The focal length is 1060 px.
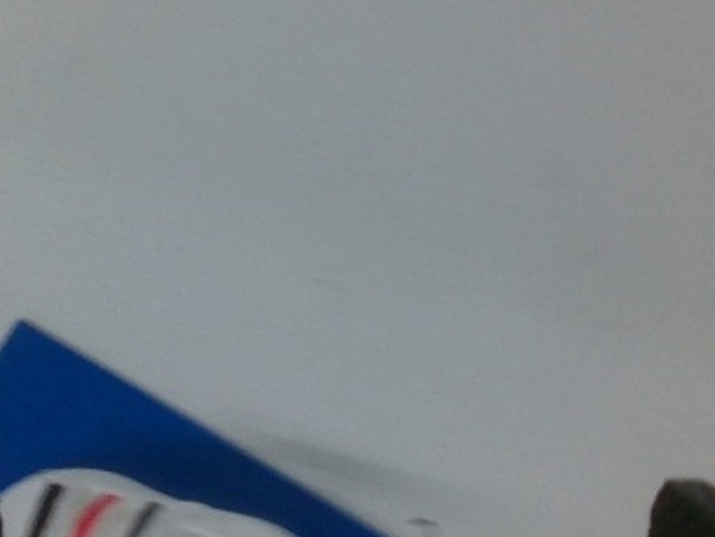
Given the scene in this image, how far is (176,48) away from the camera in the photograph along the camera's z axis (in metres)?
0.478

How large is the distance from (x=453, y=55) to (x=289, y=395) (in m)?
0.168

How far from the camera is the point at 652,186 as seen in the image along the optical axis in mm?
464

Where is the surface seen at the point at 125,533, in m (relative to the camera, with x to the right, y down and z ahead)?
(-0.088, 0.100, 0.396)

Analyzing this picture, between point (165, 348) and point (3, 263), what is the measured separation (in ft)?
0.269

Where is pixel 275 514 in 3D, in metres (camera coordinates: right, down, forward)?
(-0.032, 0.097, 0.417)

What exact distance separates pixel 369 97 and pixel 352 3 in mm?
47

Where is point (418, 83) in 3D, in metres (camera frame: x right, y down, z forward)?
(0.027, -0.082, 0.472)

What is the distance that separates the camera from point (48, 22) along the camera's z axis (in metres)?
0.483

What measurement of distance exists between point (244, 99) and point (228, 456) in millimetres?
158

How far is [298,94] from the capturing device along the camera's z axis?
471 mm

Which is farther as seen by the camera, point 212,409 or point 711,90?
point 711,90

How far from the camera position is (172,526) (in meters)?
0.400

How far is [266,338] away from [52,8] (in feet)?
0.617

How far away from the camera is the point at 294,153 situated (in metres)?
0.463

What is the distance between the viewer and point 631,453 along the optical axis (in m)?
0.428

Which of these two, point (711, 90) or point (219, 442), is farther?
point (711, 90)

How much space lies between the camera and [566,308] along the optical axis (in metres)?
0.447

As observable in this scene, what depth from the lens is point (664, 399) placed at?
43.5 cm
